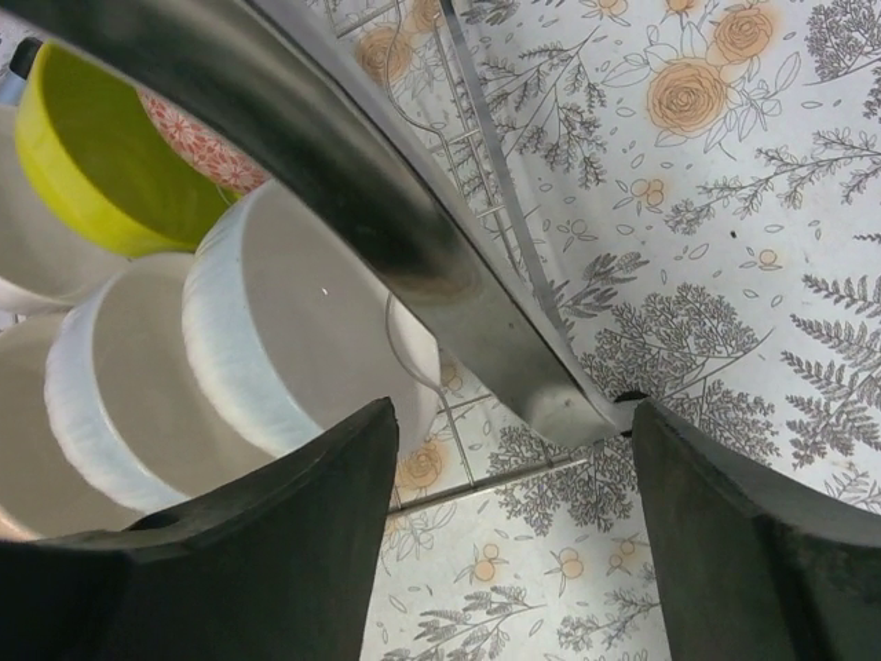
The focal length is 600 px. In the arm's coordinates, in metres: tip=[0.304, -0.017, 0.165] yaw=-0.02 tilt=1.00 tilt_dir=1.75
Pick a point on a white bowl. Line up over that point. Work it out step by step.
White bowl: pixel (293, 361)
Going straight down, the gripper lands at: (610, 402)
Error right in the image ≈ -0.084 m
Error up in the image ≈ 0.015 m
Image right, in the arm's axes = (cos(yaw), sin(yaw)) = (cos(-0.02), sin(-0.02)) = (1.000, -0.020)
Image up, in the arm's axes = (-sin(yaw), cos(yaw)) = (0.020, 1.000)
Move = error right × image right + error up × image up = -0.084 × (1.000, -0.020) + 0.015 × (0.020, 1.000) = (-0.084, 0.017) m
Target = tip + move = (0.304, -0.017) + (-0.084, 0.017) = (0.220, 0.000) m
Distance to move = √((-0.084)² + 0.017²) = 0.086 m
Lined up already (within 0.02 m)? 0.086 ≥ 0.02, so no
